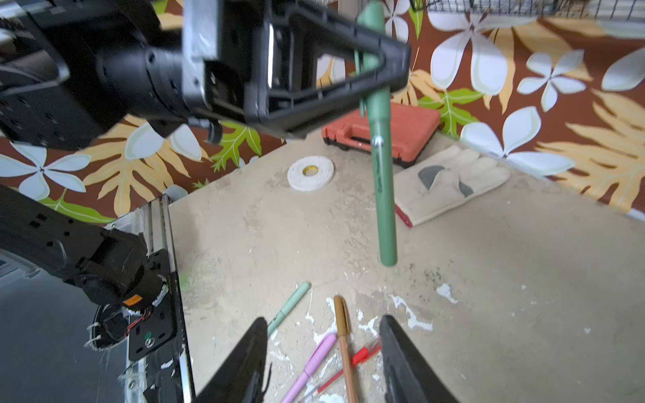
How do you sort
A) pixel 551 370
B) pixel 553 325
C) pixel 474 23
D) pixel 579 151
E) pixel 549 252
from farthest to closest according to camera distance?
pixel 474 23
pixel 579 151
pixel 549 252
pixel 553 325
pixel 551 370

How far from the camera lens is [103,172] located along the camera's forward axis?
0.534 m

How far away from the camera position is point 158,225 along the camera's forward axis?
1.845ft

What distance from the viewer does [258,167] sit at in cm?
65.0

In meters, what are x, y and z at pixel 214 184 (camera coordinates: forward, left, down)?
(0.632, 0.297, -0.043)

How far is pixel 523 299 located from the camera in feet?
1.068

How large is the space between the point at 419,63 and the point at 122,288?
790 mm

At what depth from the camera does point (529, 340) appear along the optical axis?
0.295 metres

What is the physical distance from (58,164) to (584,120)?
1030 millimetres

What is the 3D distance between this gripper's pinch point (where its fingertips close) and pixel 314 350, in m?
0.278

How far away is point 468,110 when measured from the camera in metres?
0.560

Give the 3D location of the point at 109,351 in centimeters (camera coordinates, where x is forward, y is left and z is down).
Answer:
(37.6, 35.2, 23.3)

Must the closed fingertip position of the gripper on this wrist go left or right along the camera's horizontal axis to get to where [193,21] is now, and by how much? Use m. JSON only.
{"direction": "left", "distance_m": 0.058}

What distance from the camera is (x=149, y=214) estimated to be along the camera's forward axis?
596 mm

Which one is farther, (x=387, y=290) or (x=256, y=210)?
(x=256, y=210)

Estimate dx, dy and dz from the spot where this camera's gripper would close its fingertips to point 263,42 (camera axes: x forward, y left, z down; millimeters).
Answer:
(21, 30, -127)

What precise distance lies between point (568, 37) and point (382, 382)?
575mm

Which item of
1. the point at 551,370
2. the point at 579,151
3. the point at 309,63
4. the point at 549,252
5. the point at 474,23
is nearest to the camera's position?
the point at 309,63

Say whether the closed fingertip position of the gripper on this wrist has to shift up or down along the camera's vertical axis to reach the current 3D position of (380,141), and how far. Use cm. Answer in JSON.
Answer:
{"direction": "up", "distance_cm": 8.1}

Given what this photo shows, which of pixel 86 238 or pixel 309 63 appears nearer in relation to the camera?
pixel 309 63

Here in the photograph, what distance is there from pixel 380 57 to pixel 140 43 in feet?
0.486

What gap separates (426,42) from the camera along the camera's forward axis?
57.3 cm

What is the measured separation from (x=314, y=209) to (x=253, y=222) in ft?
0.465

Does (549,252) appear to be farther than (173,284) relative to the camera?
No

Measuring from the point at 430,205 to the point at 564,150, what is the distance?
0.278 m

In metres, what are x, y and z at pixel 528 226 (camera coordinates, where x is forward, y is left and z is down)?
(0.395, -0.364, 0.042)

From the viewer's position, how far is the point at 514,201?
1.425 ft
